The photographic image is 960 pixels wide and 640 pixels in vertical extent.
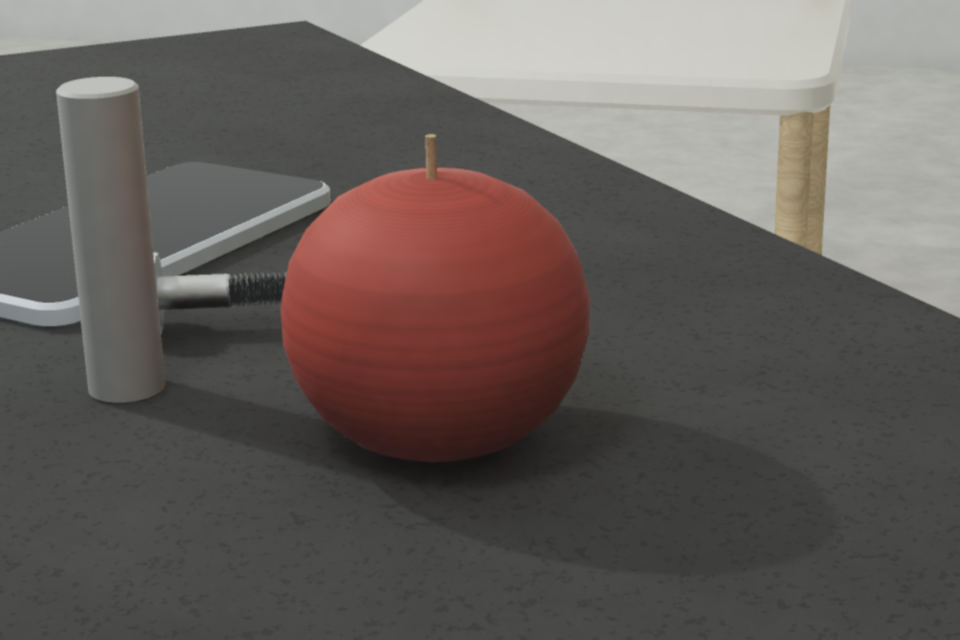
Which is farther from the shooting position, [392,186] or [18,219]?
[18,219]

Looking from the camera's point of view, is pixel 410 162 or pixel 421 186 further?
pixel 410 162

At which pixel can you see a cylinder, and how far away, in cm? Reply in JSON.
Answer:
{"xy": [112, 238], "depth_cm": 44.0}

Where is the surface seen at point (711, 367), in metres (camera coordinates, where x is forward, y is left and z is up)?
(0.474, -0.064, -0.013)

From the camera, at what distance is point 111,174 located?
43.4 centimetres

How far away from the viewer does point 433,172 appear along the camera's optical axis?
40.5 centimetres

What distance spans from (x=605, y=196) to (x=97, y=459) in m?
0.255

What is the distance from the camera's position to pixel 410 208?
1.290 feet

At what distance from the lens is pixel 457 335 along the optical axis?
383 mm

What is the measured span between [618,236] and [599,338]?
93 mm

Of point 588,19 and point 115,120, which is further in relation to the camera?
point 588,19

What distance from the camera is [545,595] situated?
361mm

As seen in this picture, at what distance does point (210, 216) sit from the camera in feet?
1.912

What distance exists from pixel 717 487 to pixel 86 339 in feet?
0.557

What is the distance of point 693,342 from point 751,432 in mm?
62

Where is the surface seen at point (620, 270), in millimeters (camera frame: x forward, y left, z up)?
(550, -45, 16)

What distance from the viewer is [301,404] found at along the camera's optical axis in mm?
455

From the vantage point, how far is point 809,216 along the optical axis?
6.127 ft
